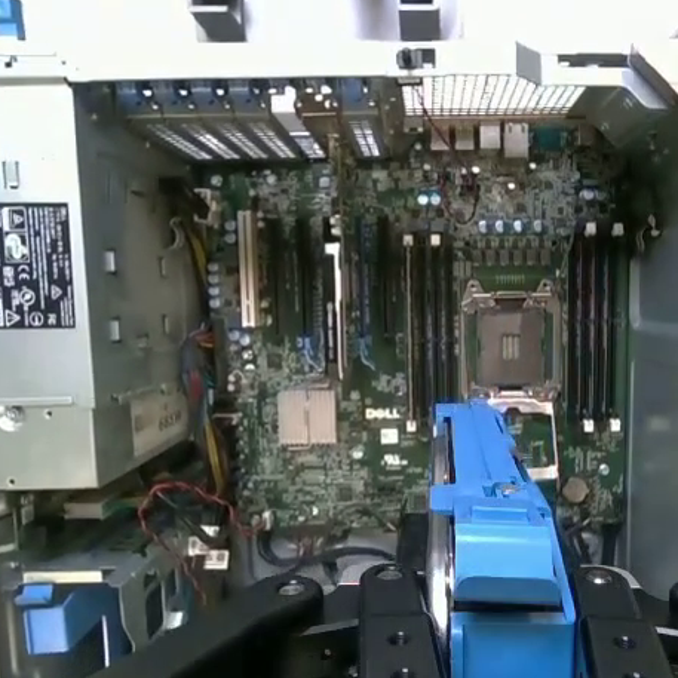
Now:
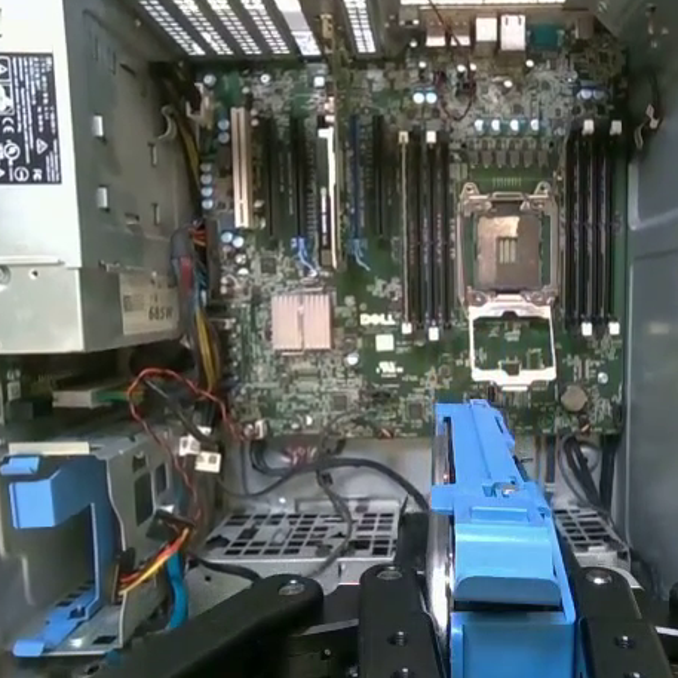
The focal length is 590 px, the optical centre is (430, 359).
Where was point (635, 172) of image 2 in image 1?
[637, 271]
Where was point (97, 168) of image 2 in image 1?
[109, 301]
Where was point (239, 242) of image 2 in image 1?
[246, 340]
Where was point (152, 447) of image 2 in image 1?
[162, 559]
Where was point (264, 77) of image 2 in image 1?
[270, 178]
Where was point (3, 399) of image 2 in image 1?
[17, 525]
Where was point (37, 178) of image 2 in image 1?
[52, 323]
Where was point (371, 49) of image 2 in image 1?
[376, 153]
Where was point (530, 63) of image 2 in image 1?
[533, 164]
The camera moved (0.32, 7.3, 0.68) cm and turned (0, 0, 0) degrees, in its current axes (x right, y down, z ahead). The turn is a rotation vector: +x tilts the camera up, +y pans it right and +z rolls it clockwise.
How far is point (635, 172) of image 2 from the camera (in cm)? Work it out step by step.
Same point in image 1: (637, 271)
Lens distortion: small
Corrected for the turn = (637, 271) rotated by (0, 0, 0) degrees = (637, 271)
Disparity in y = 271 - 172 = 99 px
Pixels from centre = 271 - 359 = -88 px
Depth = (focal length * move down - pixels from centre * move ahead) / disparity = (590 * 7.3 - (-88) * 0.68) / 99 = (4307 - (-59.84)) / 99 = 4366.84 / 99 = 44.1 cm
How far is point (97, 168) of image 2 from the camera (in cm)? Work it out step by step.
Same point in image 1: (109, 301)
Lens distortion: small
Corrected for the turn = (109, 301) rotated by (0, 0, 0) degrees = (109, 301)
Disparity in y = 301 - 168 = 133 px
Pixels from centre = 301 - 359 = -58 px
Depth = (focal length * move down - pixels from centre * move ahead) / disparity = (590 * 7.3 - (-58) * 0.68) / 133 = (4307 - (-39.44)) / 133 = 4346.44 / 133 = 32.7 cm
